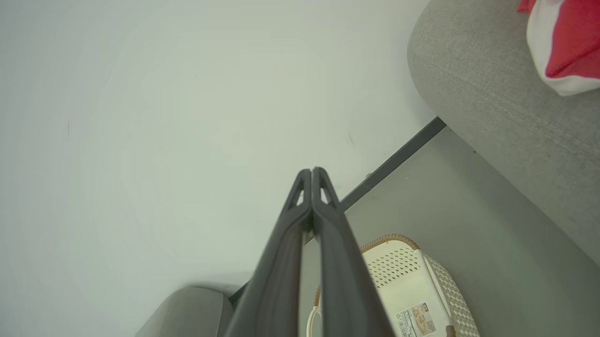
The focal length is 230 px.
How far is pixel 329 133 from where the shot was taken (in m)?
0.643

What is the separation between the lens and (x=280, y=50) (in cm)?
49.7

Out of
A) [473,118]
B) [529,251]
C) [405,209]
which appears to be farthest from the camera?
[405,209]

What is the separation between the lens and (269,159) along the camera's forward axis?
694 mm

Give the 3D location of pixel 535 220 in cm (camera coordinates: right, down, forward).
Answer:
(39.2, 9.4, 37.3)

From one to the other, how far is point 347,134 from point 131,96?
552 mm

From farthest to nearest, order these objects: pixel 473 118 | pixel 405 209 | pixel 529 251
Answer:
pixel 405 209 → pixel 529 251 → pixel 473 118

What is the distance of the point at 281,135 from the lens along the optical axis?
0.639m

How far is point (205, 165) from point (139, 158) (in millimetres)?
186

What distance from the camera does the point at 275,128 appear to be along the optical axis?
62.3 centimetres

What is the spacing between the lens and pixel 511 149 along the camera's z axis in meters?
0.219

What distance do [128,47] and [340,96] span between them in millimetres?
479

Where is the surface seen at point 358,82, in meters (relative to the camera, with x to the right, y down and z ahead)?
(0.138, -0.198, 0.551)

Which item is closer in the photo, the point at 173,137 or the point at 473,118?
the point at 473,118

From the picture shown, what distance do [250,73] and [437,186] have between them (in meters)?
0.513

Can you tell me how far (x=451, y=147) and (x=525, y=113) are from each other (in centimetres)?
44.3

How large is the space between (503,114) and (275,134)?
503 millimetres

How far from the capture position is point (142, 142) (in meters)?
0.630

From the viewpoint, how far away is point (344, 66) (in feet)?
1.723

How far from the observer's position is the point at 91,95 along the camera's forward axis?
53.4 centimetres

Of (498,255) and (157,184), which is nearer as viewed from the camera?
(498,255)

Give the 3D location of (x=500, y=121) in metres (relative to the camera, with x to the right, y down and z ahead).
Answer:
(0.183, -0.039, 0.207)

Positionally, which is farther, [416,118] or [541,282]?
[416,118]
